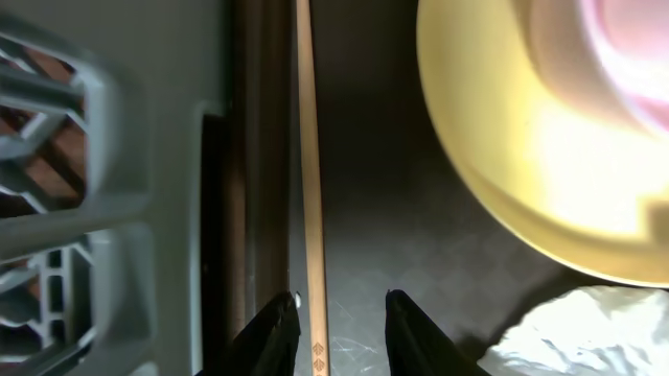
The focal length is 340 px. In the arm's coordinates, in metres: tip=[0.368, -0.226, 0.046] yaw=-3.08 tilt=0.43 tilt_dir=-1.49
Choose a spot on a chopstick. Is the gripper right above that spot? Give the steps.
Chopstick: pixel (309, 157)
Where the gripper would land: (336, 263)
Gap right in the image ≈ -0.011 m
Gap up in the image ≈ 0.046 m
Image right, in the arm's axes = (cos(yaw), sin(yaw)) = (cos(-3.08), sin(-3.08)) = (-0.998, -0.062)
Image up, in the arm's axes = (-sin(yaw), cos(yaw)) = (0.062, -0.998)
Move = gap right × image right + gap up × image up = -0.011 × (-0.998, -0.062) + 0.046 × (0.062, -0.998) = (0.014, -0.045) m
New position = tip + move = (0.368, -0.226) + (0.014, -0.045) = (0.382, -0.271) m
Distance to move = √(0.014² + (-0.045)²) = 0.047 m
Lined up (within 0.02 m)? 0.047 ≥ 0.02, so no
